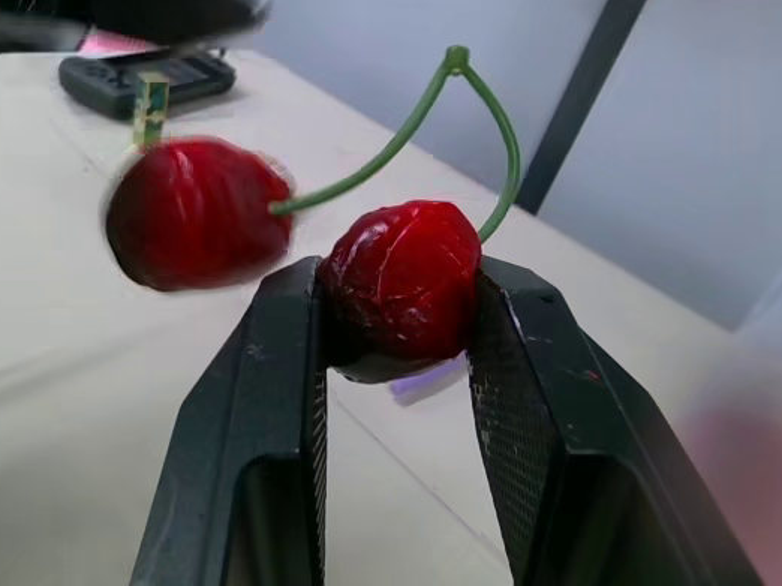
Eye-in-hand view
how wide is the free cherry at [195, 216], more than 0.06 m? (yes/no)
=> no
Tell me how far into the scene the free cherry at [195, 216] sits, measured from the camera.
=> 0.089 m
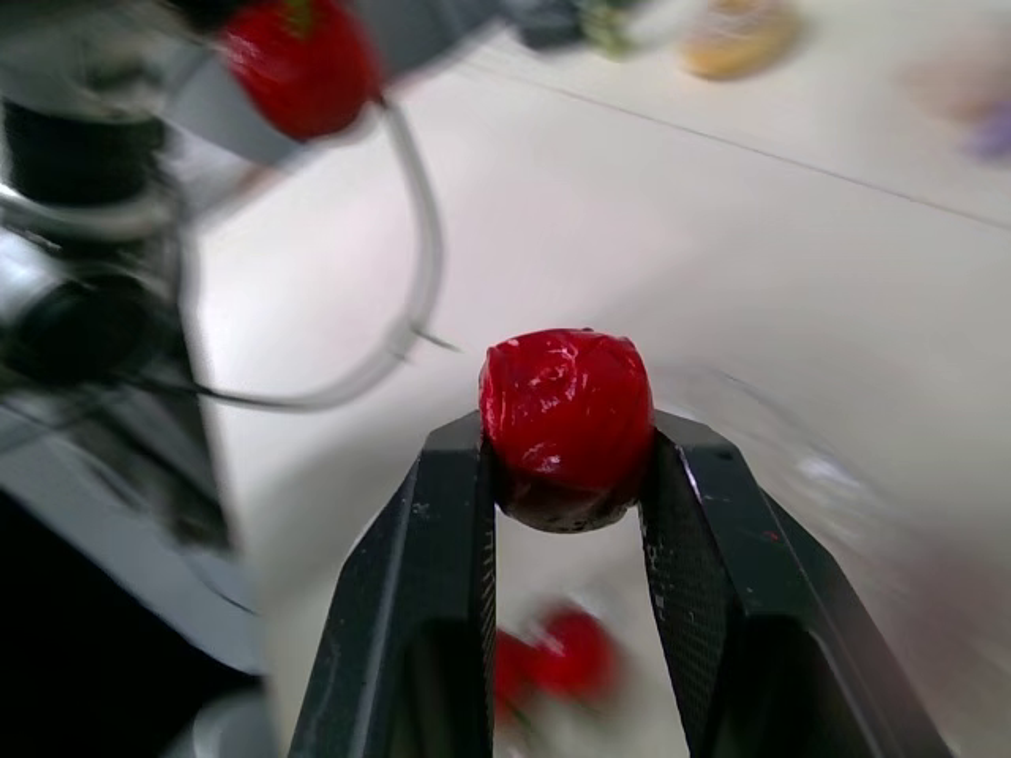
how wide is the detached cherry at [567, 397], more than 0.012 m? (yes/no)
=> yes
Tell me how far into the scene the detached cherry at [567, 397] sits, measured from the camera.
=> 0.080 m
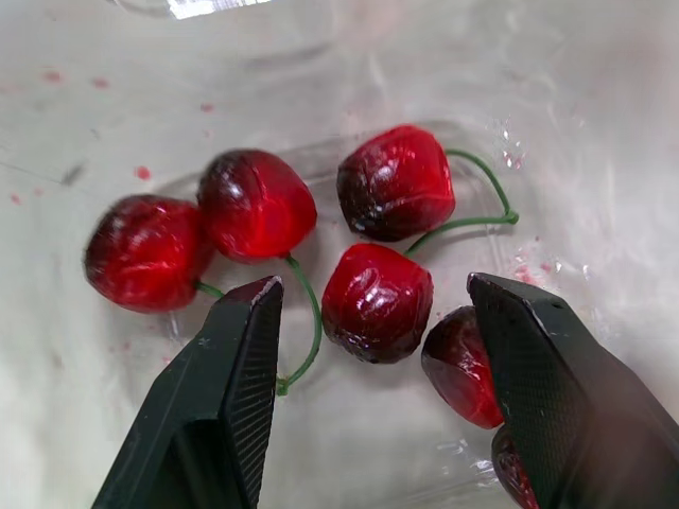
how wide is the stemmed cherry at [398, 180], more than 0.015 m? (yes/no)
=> yes
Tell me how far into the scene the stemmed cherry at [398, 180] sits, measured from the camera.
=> 0.108 m
